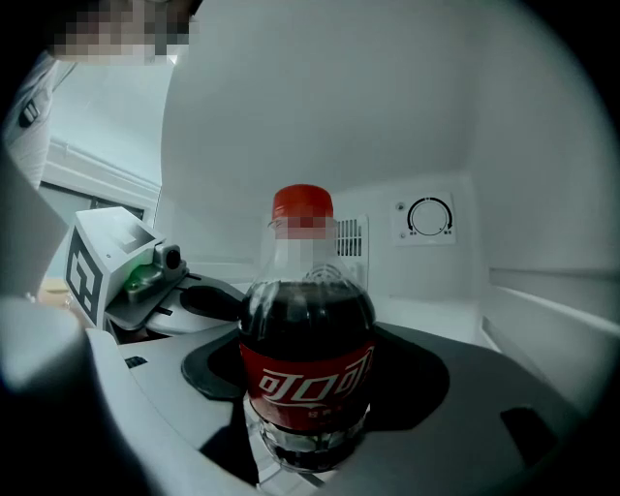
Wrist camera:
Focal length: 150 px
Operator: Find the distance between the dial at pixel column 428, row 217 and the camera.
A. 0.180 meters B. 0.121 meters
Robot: B.
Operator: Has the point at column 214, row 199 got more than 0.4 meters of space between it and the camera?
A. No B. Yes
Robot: A.
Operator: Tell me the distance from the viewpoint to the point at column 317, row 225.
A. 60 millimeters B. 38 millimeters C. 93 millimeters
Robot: C.
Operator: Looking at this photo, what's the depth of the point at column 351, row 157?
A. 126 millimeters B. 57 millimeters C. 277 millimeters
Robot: A.
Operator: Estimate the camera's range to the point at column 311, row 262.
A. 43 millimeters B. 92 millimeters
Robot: B.
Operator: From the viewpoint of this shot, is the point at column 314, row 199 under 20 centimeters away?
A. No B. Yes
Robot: B.
